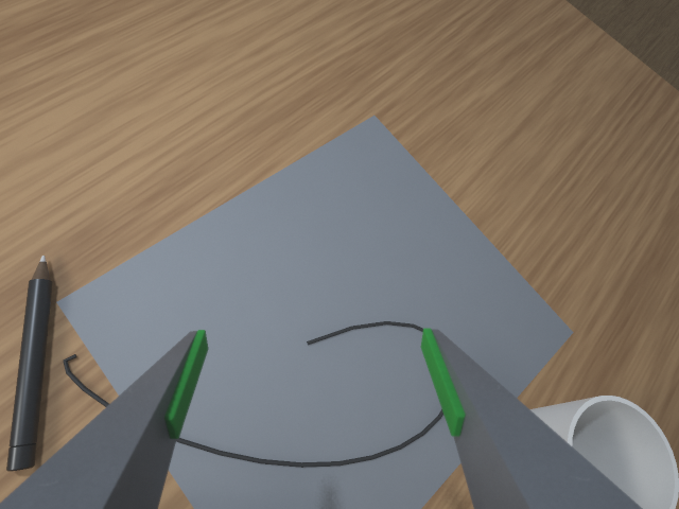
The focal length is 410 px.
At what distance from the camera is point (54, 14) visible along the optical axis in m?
0.395

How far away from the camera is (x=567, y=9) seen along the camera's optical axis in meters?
0.604

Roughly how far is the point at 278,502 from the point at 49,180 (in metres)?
0.317

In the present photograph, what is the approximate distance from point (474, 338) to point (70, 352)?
0.333 m

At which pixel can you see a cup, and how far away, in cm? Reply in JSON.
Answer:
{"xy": [620, 446], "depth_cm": 29.4}

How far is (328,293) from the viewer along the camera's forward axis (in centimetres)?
36.1

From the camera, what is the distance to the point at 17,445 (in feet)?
0.840

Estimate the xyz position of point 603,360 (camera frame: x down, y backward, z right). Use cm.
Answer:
(10.1, -40.8, 24.9)

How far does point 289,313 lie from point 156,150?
0.194 m

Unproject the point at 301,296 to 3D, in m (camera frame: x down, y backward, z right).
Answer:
(0.036, -0.354, -0.033)

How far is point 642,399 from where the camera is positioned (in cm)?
40.3

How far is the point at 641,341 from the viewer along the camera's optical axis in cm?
42.7

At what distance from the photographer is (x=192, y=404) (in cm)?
30.3

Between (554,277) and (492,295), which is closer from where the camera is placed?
(492,295)

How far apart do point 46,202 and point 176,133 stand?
0.126m

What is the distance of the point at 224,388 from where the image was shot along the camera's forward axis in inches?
12.30

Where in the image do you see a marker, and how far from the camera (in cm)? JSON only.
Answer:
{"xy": [31, 371], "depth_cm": 27.2}
